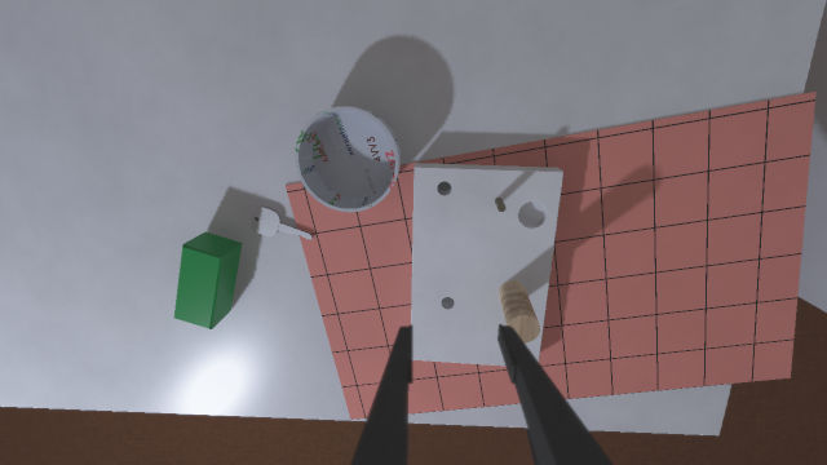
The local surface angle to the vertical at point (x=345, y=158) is 90 deg.
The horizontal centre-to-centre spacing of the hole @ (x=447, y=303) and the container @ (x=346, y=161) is 13.5cm.
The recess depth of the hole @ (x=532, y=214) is 0.9cm.
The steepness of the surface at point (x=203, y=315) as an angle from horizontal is 0 deg.
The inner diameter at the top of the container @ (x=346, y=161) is 6.8cm.
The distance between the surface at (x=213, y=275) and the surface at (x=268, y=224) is 5.7cm.
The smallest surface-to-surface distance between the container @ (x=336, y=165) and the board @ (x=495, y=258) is 1.0cm.
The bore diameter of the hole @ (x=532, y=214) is 2.1cm.
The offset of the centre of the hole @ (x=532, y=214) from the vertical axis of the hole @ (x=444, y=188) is 6.7cm.
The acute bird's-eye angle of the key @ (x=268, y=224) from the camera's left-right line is 20 deg.
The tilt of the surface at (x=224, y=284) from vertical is 1 deg.
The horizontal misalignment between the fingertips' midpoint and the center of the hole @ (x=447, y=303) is 10.4cm.
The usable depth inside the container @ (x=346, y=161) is 2.5cm.
